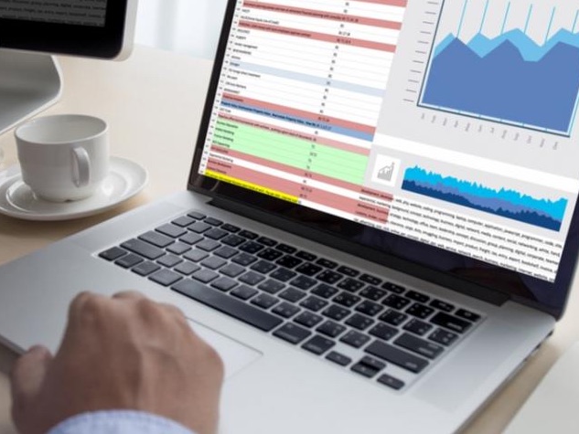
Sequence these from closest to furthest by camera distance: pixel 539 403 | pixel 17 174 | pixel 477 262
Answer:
pixel 539 403 → pixel 477 262 → pixel 17 174

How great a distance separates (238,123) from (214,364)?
1.11ft

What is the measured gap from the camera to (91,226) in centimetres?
79

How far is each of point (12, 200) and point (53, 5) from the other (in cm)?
22

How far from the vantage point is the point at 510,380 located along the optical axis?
572mm

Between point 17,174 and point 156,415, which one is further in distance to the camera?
point 17,174

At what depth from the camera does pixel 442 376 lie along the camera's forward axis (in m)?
0.53

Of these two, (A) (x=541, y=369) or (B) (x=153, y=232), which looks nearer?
(A) (x=541, y=369)

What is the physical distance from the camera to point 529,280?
612 mm

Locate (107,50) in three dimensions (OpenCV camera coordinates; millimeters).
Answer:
(-196, -179, 819)

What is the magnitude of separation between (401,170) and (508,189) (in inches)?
3.8

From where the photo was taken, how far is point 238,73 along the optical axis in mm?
771

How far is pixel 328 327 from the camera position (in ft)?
1.92

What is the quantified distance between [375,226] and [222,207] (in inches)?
6.9

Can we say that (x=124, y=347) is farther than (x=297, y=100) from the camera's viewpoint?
No

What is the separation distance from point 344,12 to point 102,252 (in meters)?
0.32

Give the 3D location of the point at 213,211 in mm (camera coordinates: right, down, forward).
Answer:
(-78, -6, 777)

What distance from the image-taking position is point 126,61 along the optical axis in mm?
1310

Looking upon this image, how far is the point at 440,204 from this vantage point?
65 centimetres

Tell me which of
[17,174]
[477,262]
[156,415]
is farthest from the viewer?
[17,174]

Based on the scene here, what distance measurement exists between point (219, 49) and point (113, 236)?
22 centimetres

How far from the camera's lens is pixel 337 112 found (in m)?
0.71

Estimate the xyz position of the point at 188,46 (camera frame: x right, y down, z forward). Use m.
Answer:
(-0.34, -0.58, 2.56)
